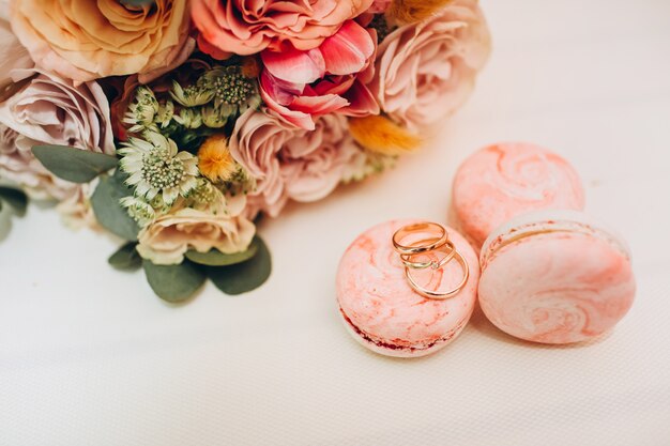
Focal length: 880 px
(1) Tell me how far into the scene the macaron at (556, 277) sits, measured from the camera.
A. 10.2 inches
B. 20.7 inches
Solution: A.
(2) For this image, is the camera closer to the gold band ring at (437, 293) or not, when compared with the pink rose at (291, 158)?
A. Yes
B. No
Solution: A.
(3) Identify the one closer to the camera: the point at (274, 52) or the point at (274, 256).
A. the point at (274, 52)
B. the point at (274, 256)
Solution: A.
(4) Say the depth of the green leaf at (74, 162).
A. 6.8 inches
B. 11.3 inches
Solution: B.
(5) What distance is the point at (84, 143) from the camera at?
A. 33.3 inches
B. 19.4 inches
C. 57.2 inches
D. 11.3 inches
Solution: D.
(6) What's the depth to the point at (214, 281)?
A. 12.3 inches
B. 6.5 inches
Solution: A.
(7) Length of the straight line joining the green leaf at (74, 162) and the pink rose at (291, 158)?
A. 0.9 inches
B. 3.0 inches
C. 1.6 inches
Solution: B.
